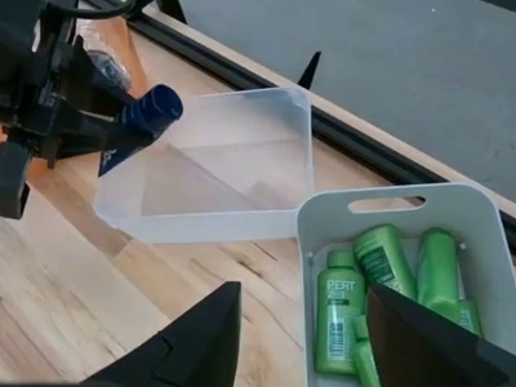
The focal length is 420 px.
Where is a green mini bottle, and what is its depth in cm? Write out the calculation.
Location: (339, 292)
Opposite edges: (338, 373), (343, 249)
Span in the image = √((343 - 338)² + (373 - 249)²) = 124 px
True span ≈ 9.8 cm
Distance from the camera = focal length · true span / span in the image = 420 · 9.8 / 124 = 33.2 cm
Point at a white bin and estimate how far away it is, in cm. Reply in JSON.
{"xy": [458, 209], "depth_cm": 31.4}
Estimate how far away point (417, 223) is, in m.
0.342
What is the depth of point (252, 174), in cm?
42.7
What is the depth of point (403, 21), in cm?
164.5
